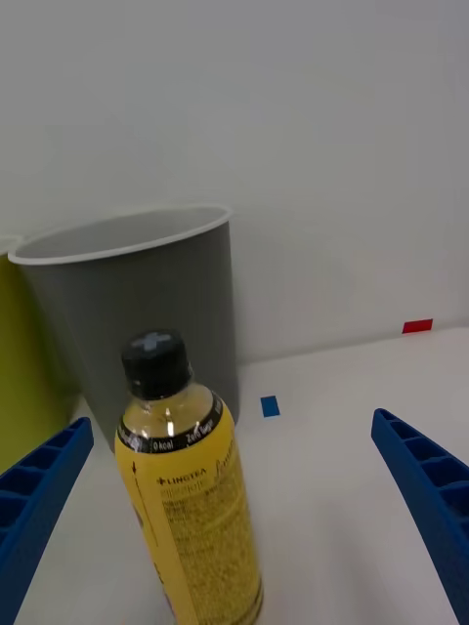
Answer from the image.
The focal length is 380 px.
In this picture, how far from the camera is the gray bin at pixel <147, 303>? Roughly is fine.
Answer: about 30 centimeters
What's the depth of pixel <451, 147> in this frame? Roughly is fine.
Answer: about 45 centimeters
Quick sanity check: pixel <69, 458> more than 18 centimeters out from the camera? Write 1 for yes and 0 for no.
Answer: 0
